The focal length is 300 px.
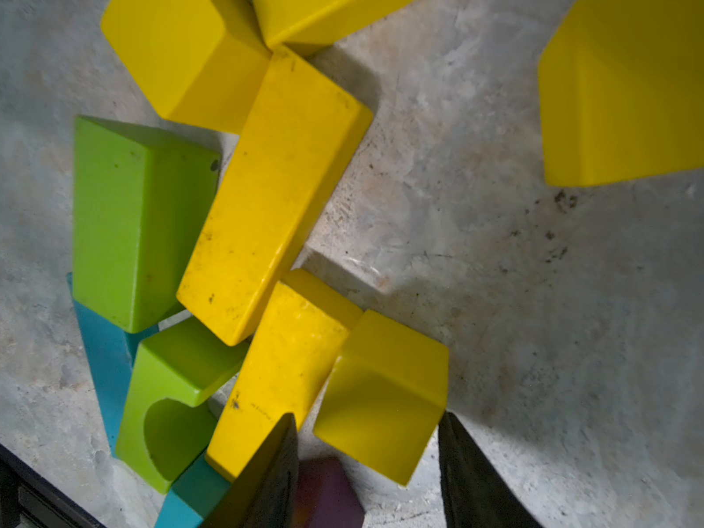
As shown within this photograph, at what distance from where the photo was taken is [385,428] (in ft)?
0.266

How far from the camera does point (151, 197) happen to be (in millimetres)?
95

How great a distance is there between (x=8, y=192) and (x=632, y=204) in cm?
26.5

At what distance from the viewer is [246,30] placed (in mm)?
82

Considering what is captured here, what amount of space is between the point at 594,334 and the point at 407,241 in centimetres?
6.2

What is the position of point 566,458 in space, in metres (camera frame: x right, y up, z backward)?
(0.073, -0.061, -0.099)

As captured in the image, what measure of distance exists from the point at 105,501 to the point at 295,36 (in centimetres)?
26.7

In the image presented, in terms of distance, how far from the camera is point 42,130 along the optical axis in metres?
0.139

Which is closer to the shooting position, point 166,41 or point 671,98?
point 671,98

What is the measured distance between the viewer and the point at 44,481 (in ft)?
0.700

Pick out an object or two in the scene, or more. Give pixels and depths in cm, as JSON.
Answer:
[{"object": "yellow cube", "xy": [381, 392], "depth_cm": 7.9}]

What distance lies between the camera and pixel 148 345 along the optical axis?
108mm

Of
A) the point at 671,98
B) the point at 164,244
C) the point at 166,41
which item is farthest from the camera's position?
the point at 164,244

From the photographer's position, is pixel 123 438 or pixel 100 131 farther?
pixel 123 438

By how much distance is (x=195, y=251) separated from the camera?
0.358ft

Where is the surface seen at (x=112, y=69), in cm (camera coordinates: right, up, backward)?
(-9.5, 7.2, -12.0)

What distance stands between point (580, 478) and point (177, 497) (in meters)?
0.147

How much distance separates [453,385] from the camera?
0.105 m
